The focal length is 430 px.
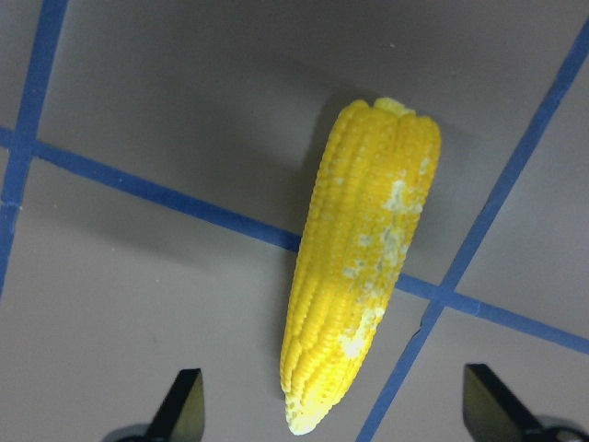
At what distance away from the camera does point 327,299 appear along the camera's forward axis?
0.639ft

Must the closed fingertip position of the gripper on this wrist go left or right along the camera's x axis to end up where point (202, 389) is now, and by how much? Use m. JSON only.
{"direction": "left", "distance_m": 0.045}

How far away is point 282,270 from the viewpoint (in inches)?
9.27

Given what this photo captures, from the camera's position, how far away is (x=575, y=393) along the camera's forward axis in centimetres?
27.4

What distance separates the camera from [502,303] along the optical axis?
0.822 ft

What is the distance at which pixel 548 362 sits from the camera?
265 millimetres

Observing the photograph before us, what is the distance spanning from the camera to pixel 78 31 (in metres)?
0.194

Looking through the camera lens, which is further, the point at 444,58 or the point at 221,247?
the point at 221,247

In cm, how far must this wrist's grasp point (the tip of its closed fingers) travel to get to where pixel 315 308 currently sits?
4.2

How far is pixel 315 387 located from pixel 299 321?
0.035 metres

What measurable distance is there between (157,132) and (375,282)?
127 millimetres

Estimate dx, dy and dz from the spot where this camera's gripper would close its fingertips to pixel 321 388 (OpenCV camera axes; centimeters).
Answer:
(0.0, 2.4, 5.1)

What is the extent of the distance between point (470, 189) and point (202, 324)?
0.166 metres

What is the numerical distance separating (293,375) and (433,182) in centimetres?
12.3

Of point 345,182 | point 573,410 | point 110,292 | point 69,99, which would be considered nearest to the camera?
point 345,182

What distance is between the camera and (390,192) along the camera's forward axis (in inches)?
7.03

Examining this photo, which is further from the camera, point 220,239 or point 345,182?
point 220,239

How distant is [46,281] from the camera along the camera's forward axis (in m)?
0.231

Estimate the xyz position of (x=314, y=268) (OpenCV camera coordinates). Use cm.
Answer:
(0.8, 2.1, 19.5)

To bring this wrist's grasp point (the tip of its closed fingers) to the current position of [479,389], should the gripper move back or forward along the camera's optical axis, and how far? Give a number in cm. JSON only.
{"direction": "back", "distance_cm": 2.9}

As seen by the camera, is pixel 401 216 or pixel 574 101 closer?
pixel 401 216

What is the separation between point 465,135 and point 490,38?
4.7 centimetres

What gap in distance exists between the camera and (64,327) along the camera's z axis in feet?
0.787

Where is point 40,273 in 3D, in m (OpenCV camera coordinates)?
(-0.138, 0.027, 0.229)

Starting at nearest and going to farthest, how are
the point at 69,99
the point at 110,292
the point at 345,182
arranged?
the point at 345,182 < the point at 69,99 < the point at 110,292

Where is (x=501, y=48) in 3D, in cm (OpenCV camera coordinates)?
(9.9, -8.5, 20.7)

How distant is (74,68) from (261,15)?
0.091 metres
